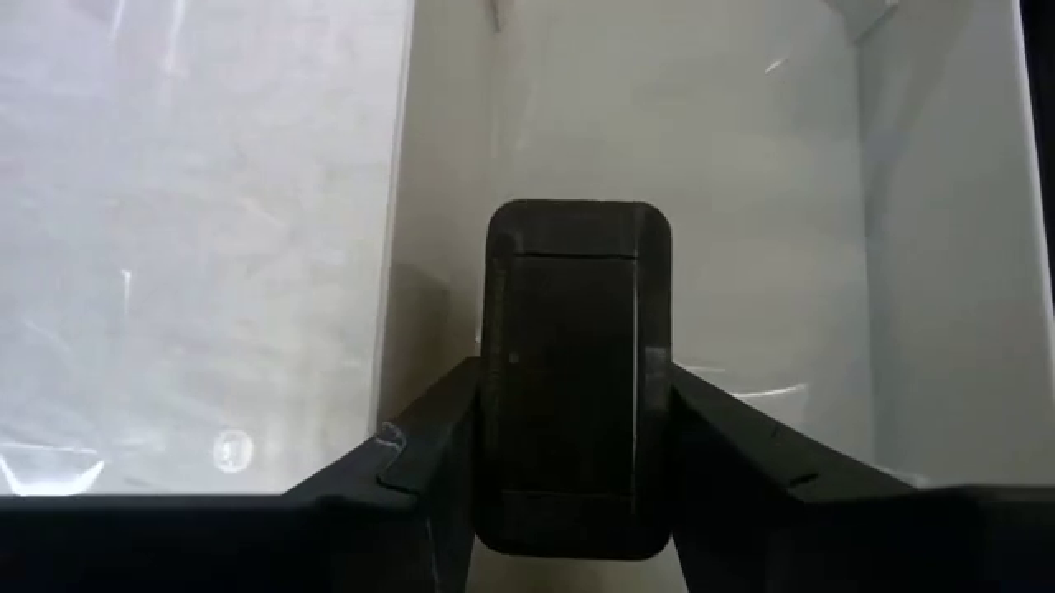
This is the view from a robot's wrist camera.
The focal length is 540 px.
Prompt: How wide does the black blocky spice container at (574,371) measure in cm?
Response: 3.1 centimetres.

Prompt: What depth does the camera see the pale bin at (923,247) at in cm?
Response: 15.0 centimetres.

Prompt: Say the depth of the black blocky spice container at (574,371). Use cm.
Response: 8.5 centimetres.

Prompt: Can u tell how long the black blocky spice container at (574,371) is
Use cm.
Response: 5.7 centimetres.

Prompt: So how far is the pale bin at (923,247) from the black blocky spice container at (574,371) in cm?
Response: 12.5 centimetres.

